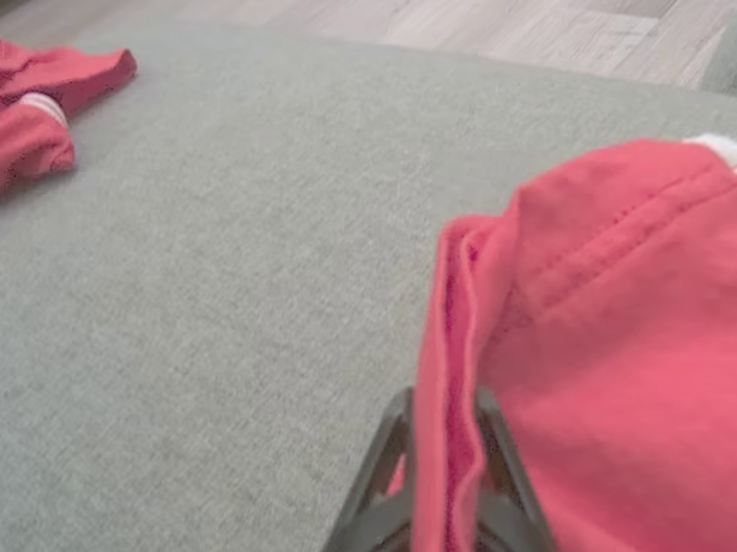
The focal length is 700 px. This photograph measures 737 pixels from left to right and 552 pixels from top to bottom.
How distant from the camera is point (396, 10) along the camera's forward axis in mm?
1323

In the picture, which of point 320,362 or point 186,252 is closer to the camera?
point 320,362

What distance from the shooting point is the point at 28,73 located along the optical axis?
1.275 feet

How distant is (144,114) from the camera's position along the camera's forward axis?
0.385m

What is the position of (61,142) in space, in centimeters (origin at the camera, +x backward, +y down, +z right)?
(-34.6, -6.1, -14.2)

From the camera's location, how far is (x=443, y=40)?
119.0 centimetres

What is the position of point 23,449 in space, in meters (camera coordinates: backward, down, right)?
(-0.223, 0.055, -0.108)

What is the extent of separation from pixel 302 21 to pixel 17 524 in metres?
1.295

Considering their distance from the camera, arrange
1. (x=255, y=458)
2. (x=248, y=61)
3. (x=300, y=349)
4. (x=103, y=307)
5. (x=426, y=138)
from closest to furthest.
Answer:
(x=255, y=458) → (x=300, y=349) → (x=103, y=307) → (x=426, y=138) → (x=248, y=61)

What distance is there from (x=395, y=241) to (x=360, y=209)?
2.7 centimetres

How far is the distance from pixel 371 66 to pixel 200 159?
0.106 m

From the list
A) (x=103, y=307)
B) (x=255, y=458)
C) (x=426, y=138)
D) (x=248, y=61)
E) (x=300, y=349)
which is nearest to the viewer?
(x=255, y=458)

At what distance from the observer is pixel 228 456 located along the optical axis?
196mm

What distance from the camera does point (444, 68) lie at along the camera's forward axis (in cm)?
35.5

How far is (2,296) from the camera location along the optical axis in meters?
0.288

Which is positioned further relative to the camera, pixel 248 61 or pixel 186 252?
pixel 248 61

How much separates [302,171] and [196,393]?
0.116 m

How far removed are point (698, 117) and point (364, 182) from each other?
0.136 meters

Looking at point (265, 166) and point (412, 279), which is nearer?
point (412, 279)

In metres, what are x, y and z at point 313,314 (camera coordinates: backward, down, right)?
(-0.230, 0.013, -0.018)

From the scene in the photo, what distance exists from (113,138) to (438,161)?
180 millimetres

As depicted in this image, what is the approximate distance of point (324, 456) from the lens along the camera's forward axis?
187mm

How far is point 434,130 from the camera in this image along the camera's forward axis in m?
0.304
